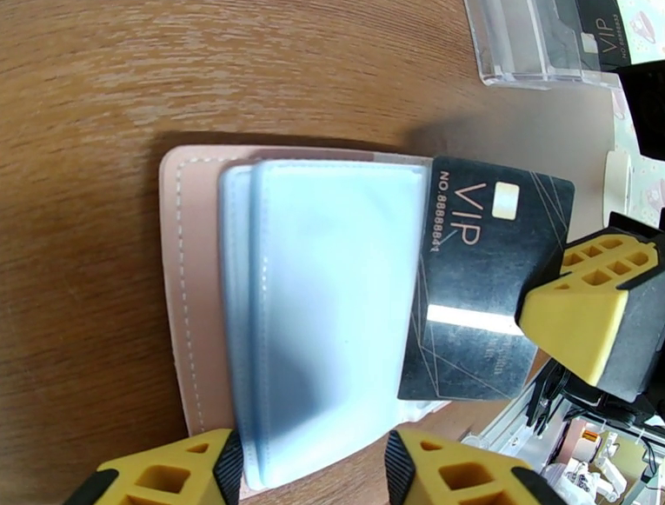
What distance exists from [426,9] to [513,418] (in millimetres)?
314

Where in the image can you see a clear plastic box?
(543, 37)

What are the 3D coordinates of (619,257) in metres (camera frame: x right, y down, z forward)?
(0.107, 0.001, 0.102)

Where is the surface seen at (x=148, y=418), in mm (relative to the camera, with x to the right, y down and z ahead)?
(-46, 41, 75)

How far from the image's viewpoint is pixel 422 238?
0.350 feet

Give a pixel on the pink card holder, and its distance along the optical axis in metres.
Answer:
(193, 271), 0.073 metres

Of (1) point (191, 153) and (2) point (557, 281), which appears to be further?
(2) point (557, 281)

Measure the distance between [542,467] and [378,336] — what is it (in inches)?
32.92

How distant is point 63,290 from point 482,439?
0.27 meters

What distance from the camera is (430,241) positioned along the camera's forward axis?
10.6 cm

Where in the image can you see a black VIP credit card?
(483, 271)

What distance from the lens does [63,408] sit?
0.199 feet

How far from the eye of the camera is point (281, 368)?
8.6 cm

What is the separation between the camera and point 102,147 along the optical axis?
0.195 ft

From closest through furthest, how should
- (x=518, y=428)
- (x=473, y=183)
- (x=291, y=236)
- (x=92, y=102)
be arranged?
1. (x=92, y=102)
2. (x=291, y=236)
3. (x=473, y=183)
4. (x=518, y=428)

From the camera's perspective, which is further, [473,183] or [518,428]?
[518,428]

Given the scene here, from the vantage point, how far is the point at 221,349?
80mm

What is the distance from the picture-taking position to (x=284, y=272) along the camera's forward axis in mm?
80

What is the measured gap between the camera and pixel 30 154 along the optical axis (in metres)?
0.05

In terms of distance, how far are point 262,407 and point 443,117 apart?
4.36 inches
